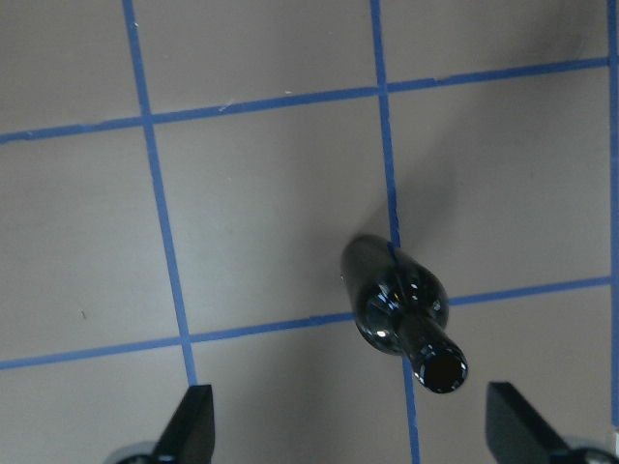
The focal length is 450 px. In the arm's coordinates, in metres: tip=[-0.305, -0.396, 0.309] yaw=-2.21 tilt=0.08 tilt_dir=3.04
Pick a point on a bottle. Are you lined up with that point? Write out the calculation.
Bottle: pixel (400, 304)
Where the gripper would land: (312, 237)
Gap right in the picture: about 0.055 m
Gap up in the picture: about -0.017 m
Picture right, in the arm's axes = (cos(yaw), sin(yaw)) = (cos(-2.21), sin(-2.21)) = (-0.597, -0.803)
Picture up, in the arm's axes = (-sin(yaw), cos(yaw)) = (0.803, -0.597)
Move = gap right * picture right + gap up * picture up = 0.055 * (-0.597, -0.803) + (-0.017) * (0.803, -0.597) = (-0.046, -0.034) m
New position = tip + move = (-0.305, -0.396) + (-0.046, -0.034) = (-0.351, -0.430) m
Distance to move = sqrt((-0.046)^2 + (-0.034)^2) = 0.057 m
Lined up (within 0.02 m)? 0.057 >= 0.02, so no
